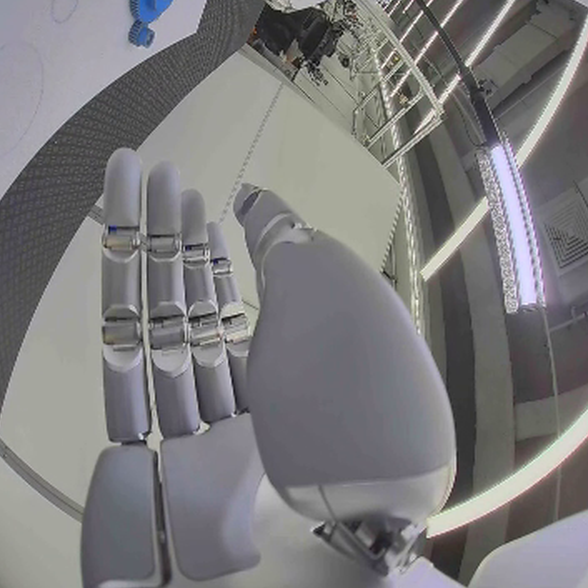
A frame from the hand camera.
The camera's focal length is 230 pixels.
### Looking at this photo, would you say the point at (322, 155) is nearer to the camera than the point at (460, 152)?
Yes

### The point at (460, 152) to the point at (79, 255), how far? In centimeters, please. Answer in a sentence.
I'd say 320 cm.

### I'm trying to tell which is farther from the camera, the point at (438, 229) or the point at (79, 255). Answer in a sentence.
The point at (438, 229) is farther.

### The point at (445, 192) is how far from the camera? In centimeters, please. Tell me briefly.
206 cm or so.

### depth of the point at (362, 252)
In centimeters, please. Answer in a sentence.
It's roughly 120 cm from the lens.

### Tell me the distance from the viewpoint to the point at (202, 159). In centimeters, please. Tell me briefly.
Roughly 81 cm from the viewpoint.

### Taking depth into account, what's the distance between the point at (445, 192) and the point at (362, 252)? In centimeters, please. Tell me briefly.
Looks like 171 cm.

### Q: distance between the point at (438, 229) and the point at (202, 159)? In centimeters, please. Tell me briefly.
approx 231 cm

